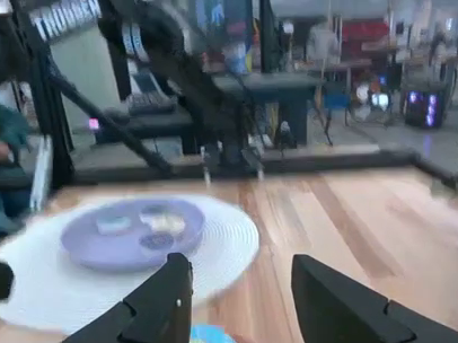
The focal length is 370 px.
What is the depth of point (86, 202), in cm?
67.7
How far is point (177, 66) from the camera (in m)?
0.530
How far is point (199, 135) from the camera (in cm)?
111.7
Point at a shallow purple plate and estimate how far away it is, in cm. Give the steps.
Location: (112, 243)
Edges: (61, 235), (201, 235)
Size in pixels = 201 - 61 = 140 px
True size ≈ 18.7 cm
Depth = focal length × true size / size in pixels = 370 × 18.7 / 140 = 49.4 cm
